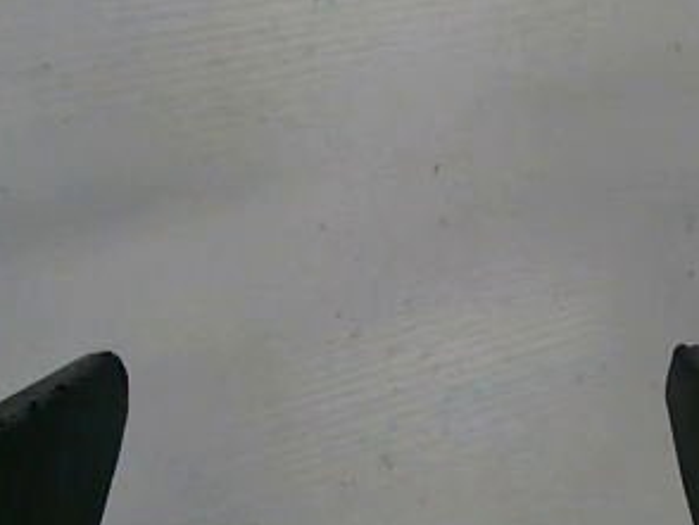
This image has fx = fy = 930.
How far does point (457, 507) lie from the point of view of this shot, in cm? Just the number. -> 34.0
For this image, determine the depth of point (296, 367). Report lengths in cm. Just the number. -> 32.3
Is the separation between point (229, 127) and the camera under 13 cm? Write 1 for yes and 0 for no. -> 0
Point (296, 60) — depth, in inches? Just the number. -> 12.1
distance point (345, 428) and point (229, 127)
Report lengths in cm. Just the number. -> 11.1
